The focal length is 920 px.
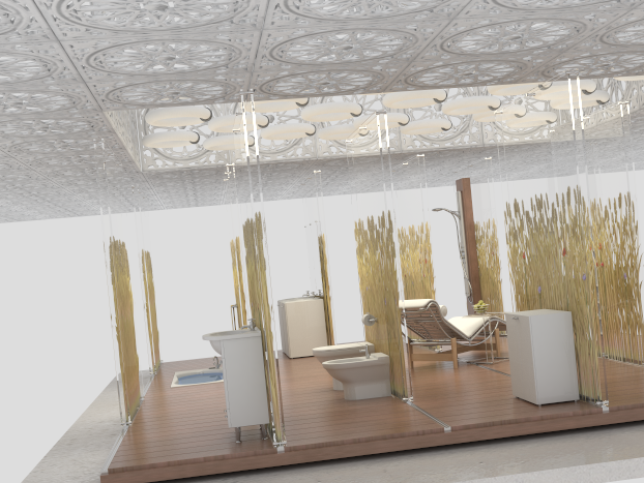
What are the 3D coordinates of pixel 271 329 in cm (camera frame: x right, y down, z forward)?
(-37, 65, 677)

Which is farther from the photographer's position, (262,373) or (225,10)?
(262,373)

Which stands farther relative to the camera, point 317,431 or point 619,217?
point 619,217

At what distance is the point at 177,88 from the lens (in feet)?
24.1

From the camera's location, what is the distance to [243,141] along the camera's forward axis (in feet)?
22.4

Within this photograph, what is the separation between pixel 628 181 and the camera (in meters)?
9.00

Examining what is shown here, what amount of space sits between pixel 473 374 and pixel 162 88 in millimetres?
4407

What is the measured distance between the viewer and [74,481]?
6.93 meters

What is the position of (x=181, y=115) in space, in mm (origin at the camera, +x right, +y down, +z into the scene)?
(-1488, -1338, 9837)

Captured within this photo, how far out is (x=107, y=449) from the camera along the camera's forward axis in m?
8.16

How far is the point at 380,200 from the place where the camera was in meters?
8.32

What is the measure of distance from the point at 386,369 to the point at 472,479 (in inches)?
110

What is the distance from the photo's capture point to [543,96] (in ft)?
24.8

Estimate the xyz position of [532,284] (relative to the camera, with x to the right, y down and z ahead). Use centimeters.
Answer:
(189, 39, 817)

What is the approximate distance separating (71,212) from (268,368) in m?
12.9

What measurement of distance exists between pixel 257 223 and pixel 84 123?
2.57 metres

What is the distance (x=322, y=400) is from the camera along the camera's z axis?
8.70 metres

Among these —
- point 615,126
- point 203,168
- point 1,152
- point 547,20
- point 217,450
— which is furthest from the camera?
point 203,168

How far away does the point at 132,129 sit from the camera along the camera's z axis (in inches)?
462

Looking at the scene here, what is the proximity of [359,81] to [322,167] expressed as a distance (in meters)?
6.59

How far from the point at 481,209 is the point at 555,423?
7028 mm

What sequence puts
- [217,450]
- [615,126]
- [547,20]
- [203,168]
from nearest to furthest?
[547,20] → [217,450] → [615,126] → [203,168]

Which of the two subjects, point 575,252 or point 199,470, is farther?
point 575,252
